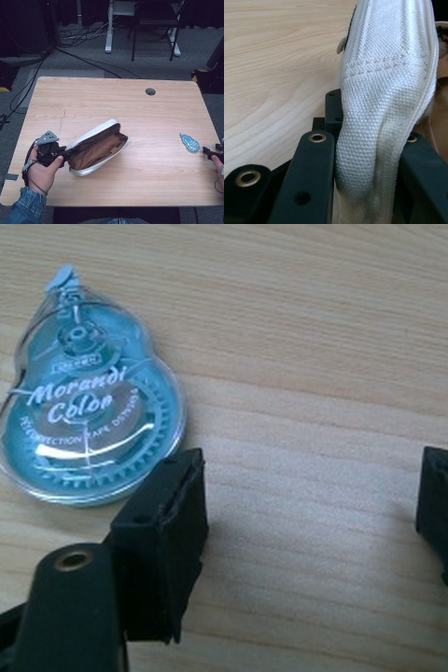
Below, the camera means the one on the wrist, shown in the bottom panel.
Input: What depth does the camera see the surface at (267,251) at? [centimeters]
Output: 17.1 cm
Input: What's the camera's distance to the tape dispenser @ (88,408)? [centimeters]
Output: 11.5 cm
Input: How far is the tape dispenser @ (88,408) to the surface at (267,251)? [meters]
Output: 0.107 m
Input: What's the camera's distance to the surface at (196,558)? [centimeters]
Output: 9.0 cm
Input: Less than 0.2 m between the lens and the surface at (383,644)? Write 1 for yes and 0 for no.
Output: 1
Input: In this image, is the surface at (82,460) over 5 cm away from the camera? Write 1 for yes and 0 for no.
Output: 1
